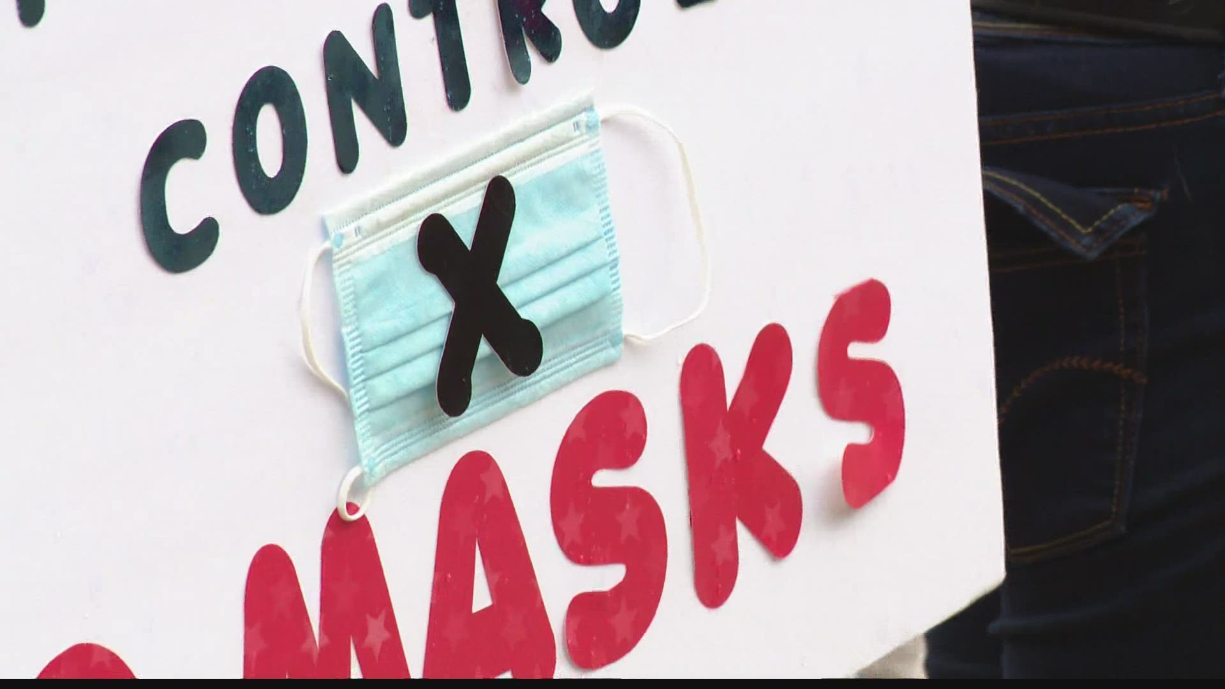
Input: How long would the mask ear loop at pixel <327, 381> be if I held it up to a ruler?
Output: 0.096 m.
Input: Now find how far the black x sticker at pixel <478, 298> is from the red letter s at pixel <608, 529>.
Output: 0.123 m.
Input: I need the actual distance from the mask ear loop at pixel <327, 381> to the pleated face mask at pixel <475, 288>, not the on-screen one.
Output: 0.070 m.
